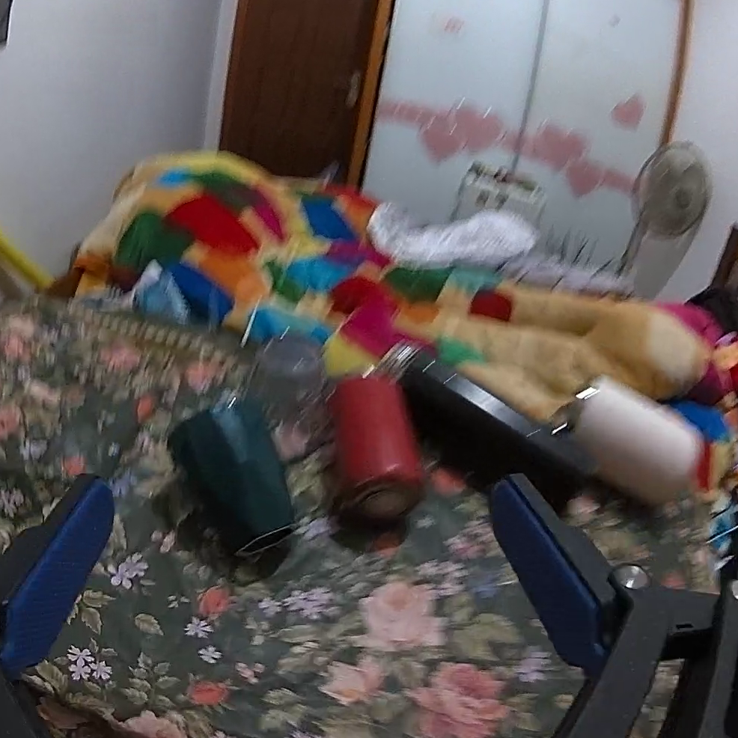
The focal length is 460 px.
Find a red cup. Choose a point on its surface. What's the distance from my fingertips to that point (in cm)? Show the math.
Where the fingertips would meet: pixel (301, 469), depth ~ 13.1 cm
Red cup: pixel (375, 453), depth ~ 30.1 cm
Forward = object depth - fingertip depth = 30.1 - 13.1 = 17.0 cm
Right of the fingertips ~ 4.9 cm
Down from the fingertips ~ 3.5 cm
Distance = sqrt(forward**2 + right**2 + down**2) = sqrt(17.0**2 + 4.9**2 + 3.5**2) = 18.0 cm
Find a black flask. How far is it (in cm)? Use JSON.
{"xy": [487, 424], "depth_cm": 34.2}
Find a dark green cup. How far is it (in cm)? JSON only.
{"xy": [237, 478], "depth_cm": 26.8}
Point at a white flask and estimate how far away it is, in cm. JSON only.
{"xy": [638, 447], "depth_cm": 31.6}
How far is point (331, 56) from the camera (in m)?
2.314
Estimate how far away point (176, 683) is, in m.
0.201
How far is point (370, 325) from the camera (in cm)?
67.5
